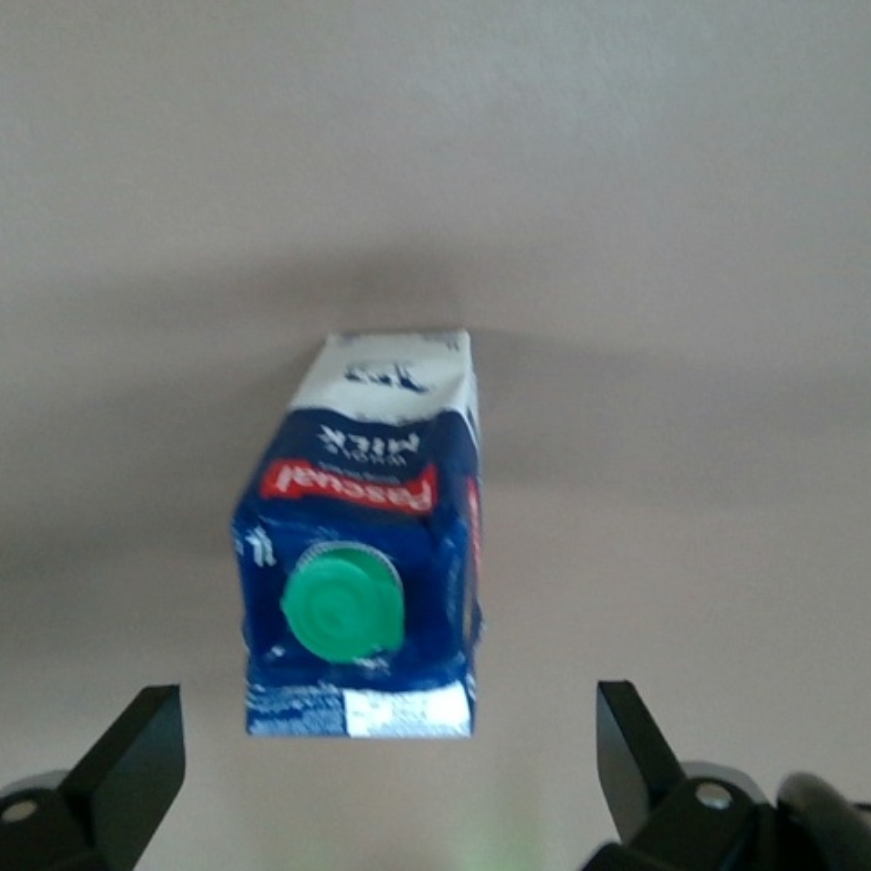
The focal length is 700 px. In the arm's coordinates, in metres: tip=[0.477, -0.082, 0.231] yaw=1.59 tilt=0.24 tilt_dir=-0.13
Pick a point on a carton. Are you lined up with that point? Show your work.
Carton: at (363, 547)
Spot straight below the gripper: (399, 614)
Offset right in the picture ≈ -0.011 m
Offset up in the picture ≈ 0.013 m
Picture right, in the arm's axes = (cos(yaw), sin(yaw)) = (cos(1.59), sin(1.59)) = (-0.019, 1.000)
Picture up, in the arm's axes = (-sin(yaw), cos(yaw)) = (-1.000, -0.019)
Move = offset right × picture right + offset up × picture up = -0.011 × (-0.019, 1.000) + 0.013 × (-1.000, -0.019) = (-0.013, -0.011) m
Target = tip + move = (0.477, -0.082) + (-0.013, -0.011) = (0.464, -0.093) m
Distance to move = √((-0.013)² + (-0.011)²) = 0.017 m
Lined up (within 0.02 m)? 0.017 < 0.02, so yes
